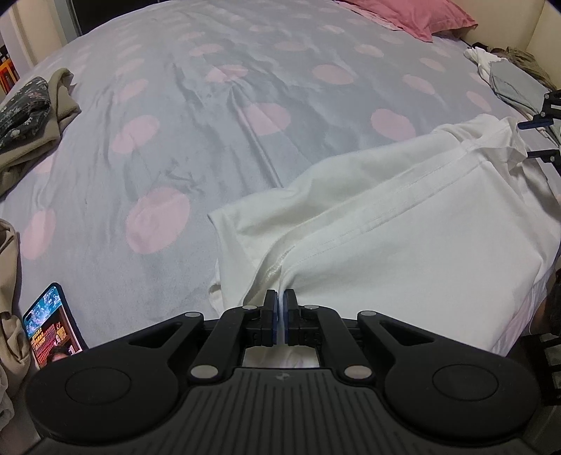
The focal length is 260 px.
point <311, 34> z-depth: 483 mm
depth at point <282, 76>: 363 mm
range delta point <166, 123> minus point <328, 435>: 261 mm
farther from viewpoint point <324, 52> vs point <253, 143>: point <324, 52>
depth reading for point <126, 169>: 263 mm
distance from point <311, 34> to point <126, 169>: 518 mm
